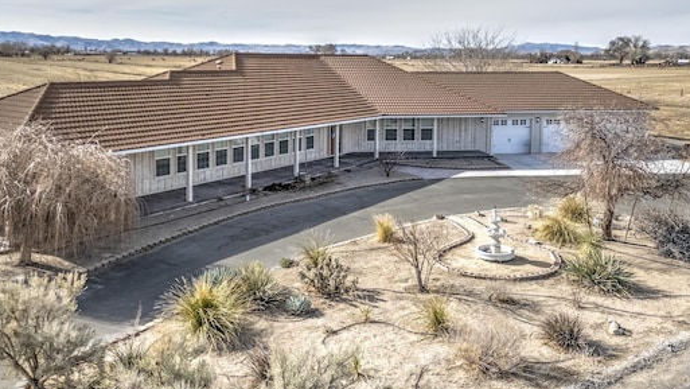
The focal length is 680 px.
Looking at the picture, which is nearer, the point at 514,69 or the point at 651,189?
the point at 651,189

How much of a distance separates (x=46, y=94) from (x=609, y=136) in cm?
1751

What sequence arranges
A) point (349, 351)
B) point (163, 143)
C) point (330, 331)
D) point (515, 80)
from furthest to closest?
point (515, 80), point (163, 143), point (330, 331), point (349, 351)

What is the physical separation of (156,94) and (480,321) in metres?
16.7

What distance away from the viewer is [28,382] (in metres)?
10.9

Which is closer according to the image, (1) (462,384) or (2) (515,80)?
(1) (462,384)

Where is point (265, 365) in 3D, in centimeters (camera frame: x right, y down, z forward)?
(-132, 284, 1136)

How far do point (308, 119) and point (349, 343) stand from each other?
18152mm

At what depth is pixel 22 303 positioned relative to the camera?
1046 centimetres

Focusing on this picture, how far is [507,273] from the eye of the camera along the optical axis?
17.0 metres

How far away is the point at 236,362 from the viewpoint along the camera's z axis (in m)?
12.2

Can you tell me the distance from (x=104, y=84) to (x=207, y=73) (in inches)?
246

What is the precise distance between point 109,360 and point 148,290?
4.21 meters

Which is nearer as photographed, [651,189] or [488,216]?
[651,189]

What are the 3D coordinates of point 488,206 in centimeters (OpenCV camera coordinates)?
(529, 44, 2517)

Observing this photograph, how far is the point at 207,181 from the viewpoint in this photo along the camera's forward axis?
27.0 meters

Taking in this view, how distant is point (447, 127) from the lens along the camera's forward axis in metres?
36.6

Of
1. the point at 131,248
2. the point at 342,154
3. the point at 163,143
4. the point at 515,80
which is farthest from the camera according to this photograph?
the point at 515,80

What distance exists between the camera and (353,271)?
1721 cm

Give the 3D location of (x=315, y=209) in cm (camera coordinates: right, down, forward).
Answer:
(-106, 53, 2440)

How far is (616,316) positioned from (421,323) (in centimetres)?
425

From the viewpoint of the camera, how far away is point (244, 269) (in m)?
15.4

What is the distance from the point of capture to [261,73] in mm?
33100
